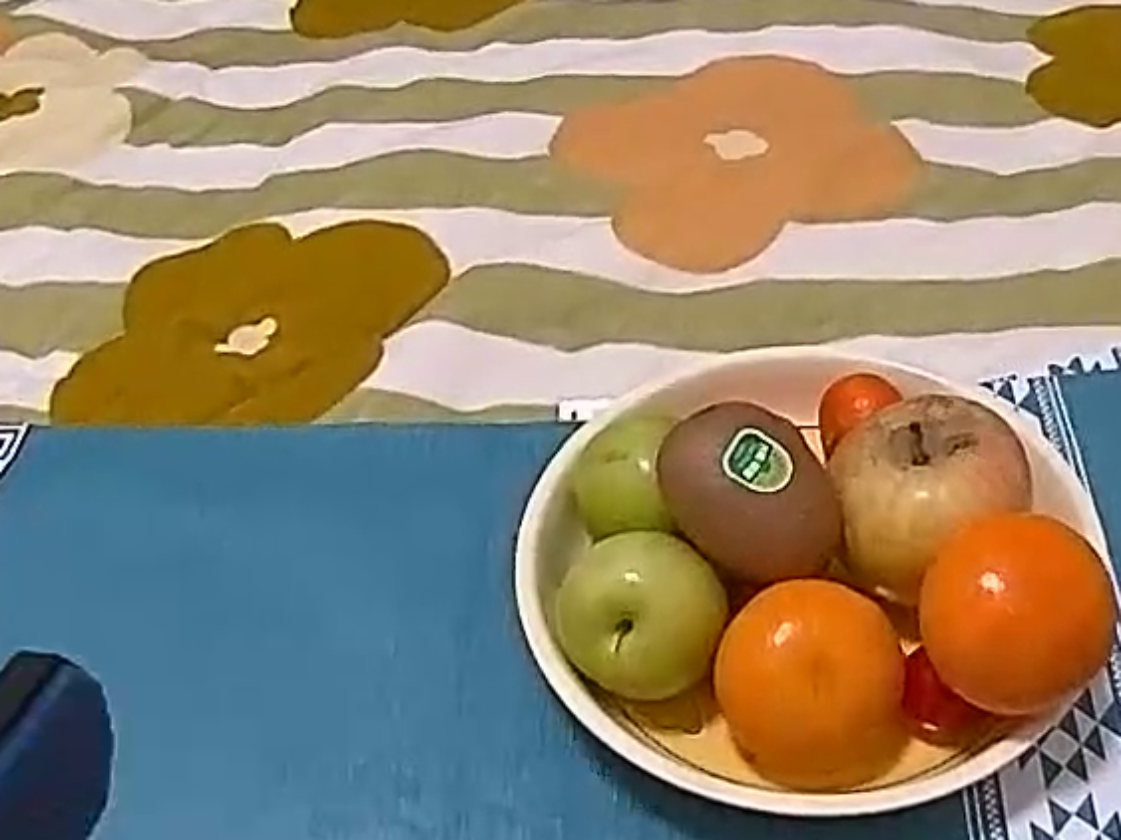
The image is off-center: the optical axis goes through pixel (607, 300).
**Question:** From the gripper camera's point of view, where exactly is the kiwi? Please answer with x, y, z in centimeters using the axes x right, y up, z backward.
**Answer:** 4.1, -5.2, -37.2

